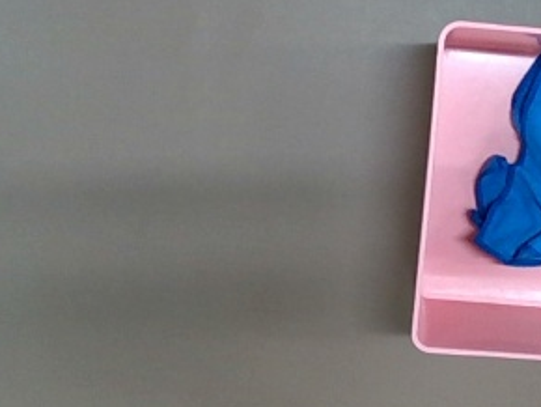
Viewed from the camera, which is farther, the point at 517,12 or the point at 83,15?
the point at 83,15

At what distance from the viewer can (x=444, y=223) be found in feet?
2.004

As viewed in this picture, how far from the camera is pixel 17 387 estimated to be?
69.1 cm

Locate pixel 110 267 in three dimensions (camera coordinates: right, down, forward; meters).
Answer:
(-0.138, 0.056, 0.659)

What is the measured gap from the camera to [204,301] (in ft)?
2.142

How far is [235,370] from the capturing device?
661 millimetres

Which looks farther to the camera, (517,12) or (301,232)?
(301,232)

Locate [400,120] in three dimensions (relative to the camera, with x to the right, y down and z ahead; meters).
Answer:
(0.110, -0.070, 0.602)

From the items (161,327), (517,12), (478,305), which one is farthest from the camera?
(161,327)

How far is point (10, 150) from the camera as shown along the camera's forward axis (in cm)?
65.2

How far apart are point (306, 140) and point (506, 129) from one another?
0.555 ft

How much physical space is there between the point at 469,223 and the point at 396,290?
0.087 meters

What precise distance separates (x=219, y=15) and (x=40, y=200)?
22.5 cm

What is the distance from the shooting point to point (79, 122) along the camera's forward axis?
640 mm

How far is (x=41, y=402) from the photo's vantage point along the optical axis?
0.691 meters

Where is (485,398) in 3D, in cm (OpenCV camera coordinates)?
(19.5, 17.6, 63.4)

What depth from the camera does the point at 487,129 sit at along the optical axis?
59.2 centimetres

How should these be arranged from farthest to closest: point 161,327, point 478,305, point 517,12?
1. point 161,327
2. point 478,305
3. point 517,12

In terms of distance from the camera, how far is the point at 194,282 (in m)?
0.651

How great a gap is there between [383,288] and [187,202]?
18.6 cm

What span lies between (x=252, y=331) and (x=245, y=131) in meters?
0.178

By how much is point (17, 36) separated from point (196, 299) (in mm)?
270
